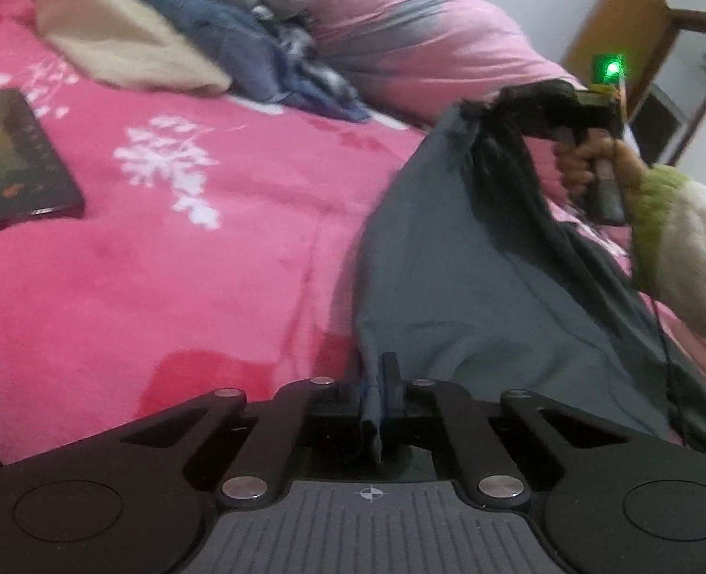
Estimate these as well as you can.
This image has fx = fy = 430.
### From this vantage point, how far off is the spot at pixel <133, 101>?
Approximately 296 millimeters.

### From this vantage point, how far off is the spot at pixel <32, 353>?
Approximately 104 millimeters.

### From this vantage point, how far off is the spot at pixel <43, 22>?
Approximately 306 millimeters.

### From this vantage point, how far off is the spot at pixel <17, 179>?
Approximately 152 millimeters.

